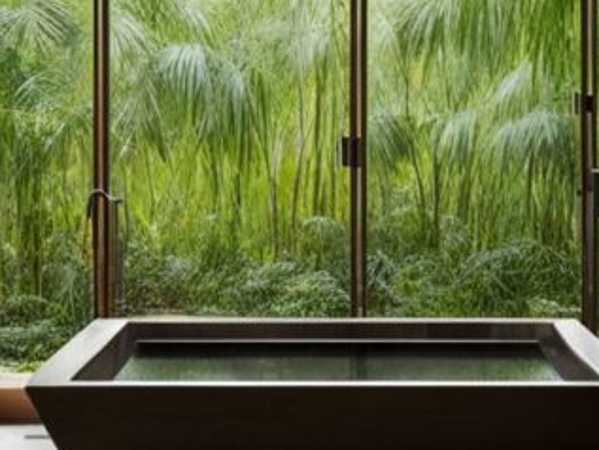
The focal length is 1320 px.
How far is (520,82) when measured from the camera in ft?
19.2

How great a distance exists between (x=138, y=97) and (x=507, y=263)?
1.80m

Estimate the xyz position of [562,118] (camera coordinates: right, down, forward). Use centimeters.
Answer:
(117, -48, 587)

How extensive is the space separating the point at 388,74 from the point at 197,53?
860 millimetres

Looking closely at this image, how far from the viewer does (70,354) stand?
3.75 metres

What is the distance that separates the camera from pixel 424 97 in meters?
5.88

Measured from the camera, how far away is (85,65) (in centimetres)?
583

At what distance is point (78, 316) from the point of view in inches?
230

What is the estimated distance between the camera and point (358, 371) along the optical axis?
4.06 m

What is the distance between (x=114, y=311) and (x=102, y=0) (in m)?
1.38

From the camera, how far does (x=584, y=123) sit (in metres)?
5.86

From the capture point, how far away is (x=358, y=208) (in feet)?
19.5

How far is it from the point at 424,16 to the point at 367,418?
2.93m

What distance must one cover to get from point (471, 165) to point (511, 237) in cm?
36

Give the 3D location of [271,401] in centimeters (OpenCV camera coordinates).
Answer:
(-7, 44, 333)

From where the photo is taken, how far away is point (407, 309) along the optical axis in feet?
19.6

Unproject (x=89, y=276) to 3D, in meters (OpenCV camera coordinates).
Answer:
(-0.93, 0.23, 5.84)

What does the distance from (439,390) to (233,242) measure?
8.59 feet
